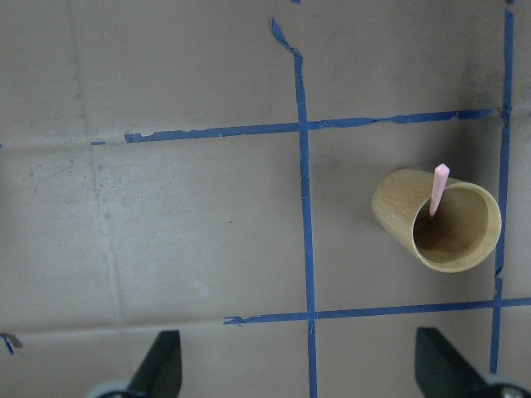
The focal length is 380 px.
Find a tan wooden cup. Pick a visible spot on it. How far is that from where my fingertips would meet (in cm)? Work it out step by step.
Where the fingertips would meet: pixel (296, 340), depth ≈ 16.0 cm
Tan wooden cup: pixel (452, 242), depth ≈ 39.2 cm
Ahead = object depth - fingertip depth = 39.2 - 16.0 = 23.2 cm
Right of the fingertips ≈ 17.5 cm
Down from the fingertips ≈ -1.3 cm
Distance = √(ahead² + right² + down²) = √(23.2² + 17.5² + (-1.3)²) = 29.1 cm
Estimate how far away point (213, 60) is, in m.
0.433
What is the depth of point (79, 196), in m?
0.463
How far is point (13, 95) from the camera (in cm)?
44.1
